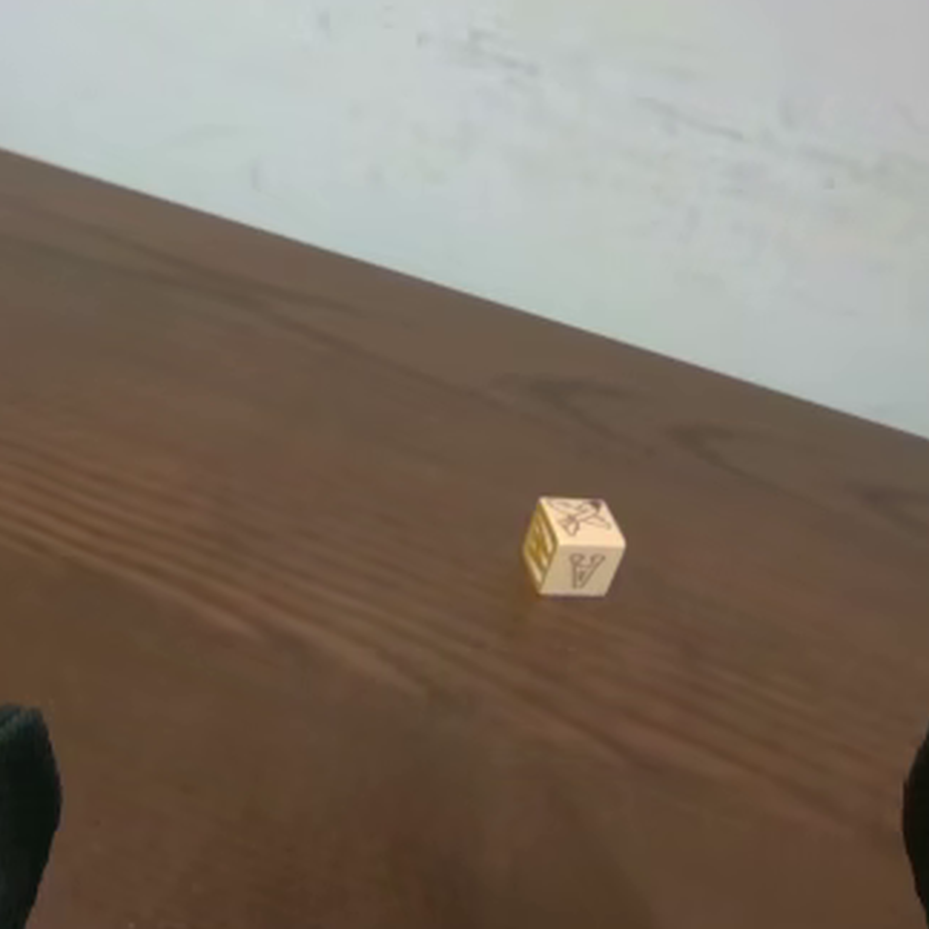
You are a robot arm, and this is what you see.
Input: Before the grasp: does the white pictured block at (572,540) fit within a 1 inch grip aperture?
Output: no
